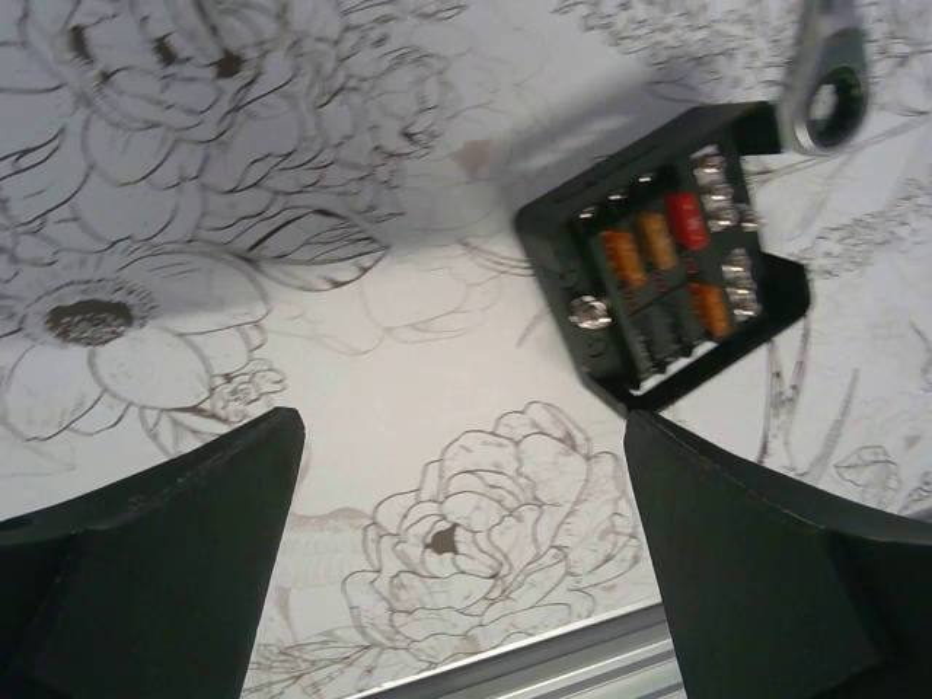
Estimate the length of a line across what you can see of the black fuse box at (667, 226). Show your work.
True span ≈ 9.0 cm
Opposite edges: (623, 150), (743, 356)
Apparent span = sqrt((743 - 623)^2 + (356 - 150)^2) = 238 px
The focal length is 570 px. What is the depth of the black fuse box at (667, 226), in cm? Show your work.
Distance from the camera = focal length * true span / apparent span = 570 * 9.0 / 238 = 21.6 cm
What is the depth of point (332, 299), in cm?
19.2
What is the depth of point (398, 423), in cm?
21.6
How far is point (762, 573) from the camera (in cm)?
7.7
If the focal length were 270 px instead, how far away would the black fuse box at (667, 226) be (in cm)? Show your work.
Distance from the camera = focal length * true span / apparent span = 270 * 9.0 / 238 = 10.2 cm
